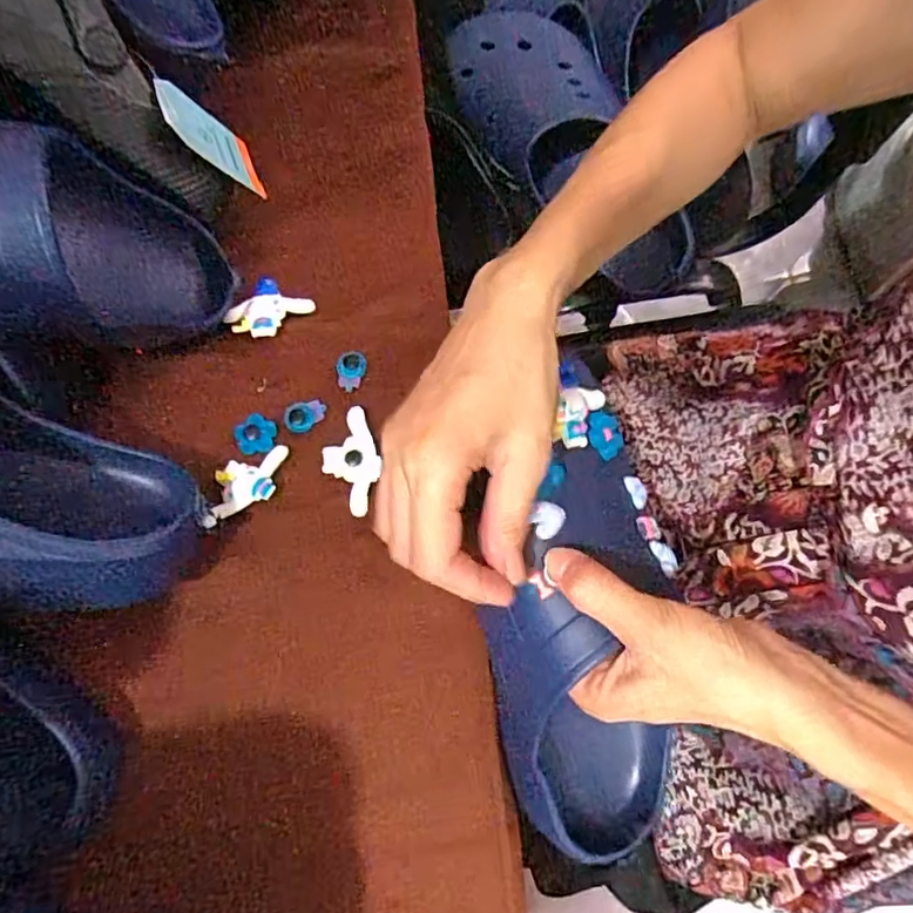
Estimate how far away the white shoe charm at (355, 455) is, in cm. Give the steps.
Opposite edges: (354, 405), (361, 517)
True size ≈ 6.8 cm
Apparent size = sqrt((361 - 354)^2 + (517 - 405)^2) = 112 px
Focal length ≈ 660 px
Distance = focal length * true size / apparent size = 660 * 6.8 / 112 = 40.1 cm
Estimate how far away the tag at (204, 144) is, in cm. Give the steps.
Opposite edges: (154, 77), (265, 199)
True size ≈ 10.3 cm
Apparent size = sqrt((265 - 154)^2 + (199 - 77)^2) = 165 px
Distance = focal length * true size / apparent size = 660 * 10.3 / 165 = 41.2 cm
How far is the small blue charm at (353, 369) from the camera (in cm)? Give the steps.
Opposite edges: (351, 351), (351, 393)
True size ≈ 2.7 cm
Apparent size = 393 - 351 = 42 px
Distance = focal length * true size / apparent size = 660 * 2.7 / 42 = 42.4 cm
